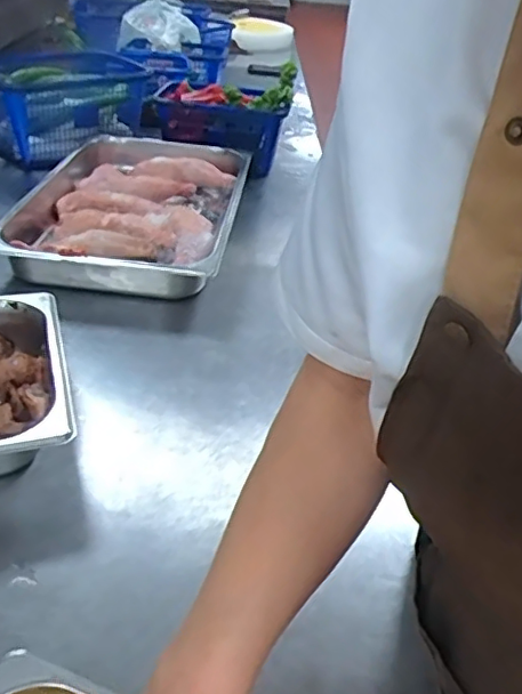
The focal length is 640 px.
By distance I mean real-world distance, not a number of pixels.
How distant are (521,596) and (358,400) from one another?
0.162 metres

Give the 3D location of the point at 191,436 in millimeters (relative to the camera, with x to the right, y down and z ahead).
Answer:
(-72, 92, 666)

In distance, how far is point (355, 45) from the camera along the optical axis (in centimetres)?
25.9

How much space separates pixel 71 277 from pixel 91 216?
152 mm

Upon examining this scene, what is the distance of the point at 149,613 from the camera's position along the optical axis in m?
0.507

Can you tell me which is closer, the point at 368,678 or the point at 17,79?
the point at 368,678

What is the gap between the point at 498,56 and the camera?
22.9 centimetres

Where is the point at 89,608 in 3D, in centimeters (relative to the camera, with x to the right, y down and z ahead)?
(-13.2, 20.2, 50.0)

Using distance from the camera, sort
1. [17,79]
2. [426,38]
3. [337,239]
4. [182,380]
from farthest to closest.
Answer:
[17,79]
[182,380]
[337,239]
[426,38]

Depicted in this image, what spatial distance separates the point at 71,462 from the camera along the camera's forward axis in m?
0.624

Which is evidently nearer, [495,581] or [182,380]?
[495,581]

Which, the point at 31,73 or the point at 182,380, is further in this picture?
the point at 31,73

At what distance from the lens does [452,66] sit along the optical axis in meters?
0.233

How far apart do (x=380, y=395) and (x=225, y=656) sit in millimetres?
161

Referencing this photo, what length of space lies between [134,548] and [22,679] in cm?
16.6

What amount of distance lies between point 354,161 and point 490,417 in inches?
4.45

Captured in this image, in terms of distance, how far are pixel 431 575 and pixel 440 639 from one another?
0.039 metres

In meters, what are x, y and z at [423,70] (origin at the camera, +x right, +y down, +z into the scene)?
(0.061, -0.104, 0.239)

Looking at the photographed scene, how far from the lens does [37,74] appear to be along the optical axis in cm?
119.0

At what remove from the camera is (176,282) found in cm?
88.5

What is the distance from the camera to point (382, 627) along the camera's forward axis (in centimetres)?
51.1

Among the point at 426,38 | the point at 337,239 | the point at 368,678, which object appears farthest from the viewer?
the point at 368,678

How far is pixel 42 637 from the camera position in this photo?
0.478 m
